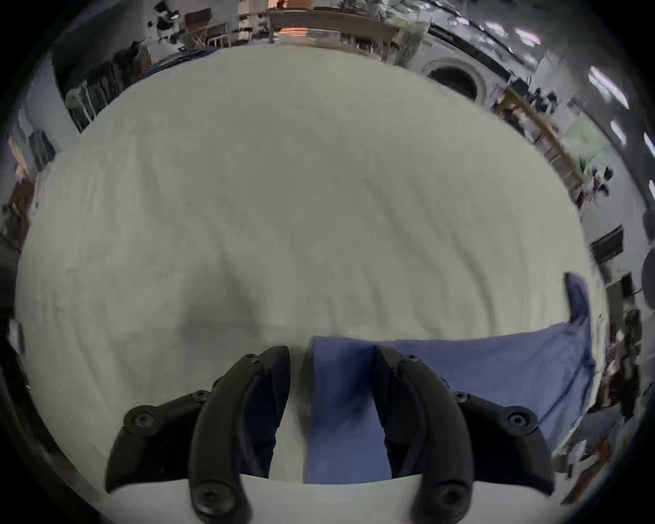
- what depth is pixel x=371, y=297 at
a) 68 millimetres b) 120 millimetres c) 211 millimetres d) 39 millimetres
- b
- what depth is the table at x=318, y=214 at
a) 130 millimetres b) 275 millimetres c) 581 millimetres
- a
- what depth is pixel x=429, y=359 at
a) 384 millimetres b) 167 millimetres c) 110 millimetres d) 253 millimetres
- c
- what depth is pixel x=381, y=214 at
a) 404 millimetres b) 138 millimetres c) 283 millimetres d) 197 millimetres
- b
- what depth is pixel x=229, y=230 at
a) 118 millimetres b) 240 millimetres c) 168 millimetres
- a
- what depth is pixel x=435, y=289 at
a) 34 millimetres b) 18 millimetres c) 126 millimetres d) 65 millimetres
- c
